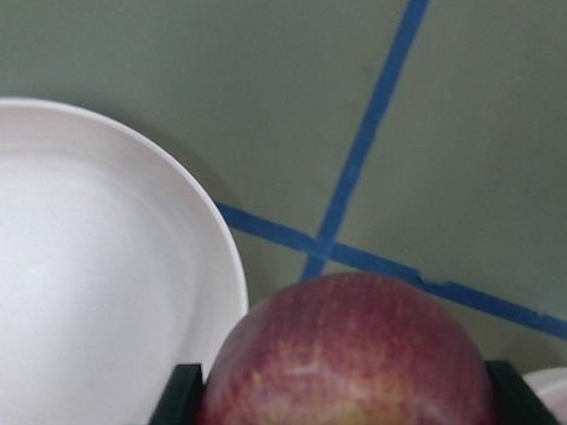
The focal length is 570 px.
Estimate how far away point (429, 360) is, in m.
0.13
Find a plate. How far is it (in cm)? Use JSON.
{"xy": [73, 268], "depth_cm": 27.6}
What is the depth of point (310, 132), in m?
0.28
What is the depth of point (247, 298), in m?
0.29
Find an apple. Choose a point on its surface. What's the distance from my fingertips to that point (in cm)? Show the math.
Where the fingertips would meet: pixel (340, 390), depth ≈ 15.9 cm
Apple: pixel (347, 419), depth ≈ 11.9 cm
Forward = object depth - fingertip depth = 11.9 - 15.9 = -4.0 cm
Right of the fingertips ≈ -0.1 cm
Down from the fingertips ≈ -0.4 cm
Straight-line distance = √(forward² + right² + down²) = √((-4.0)² + (-0.1)² + (-0.4)²) = 4.0 cm
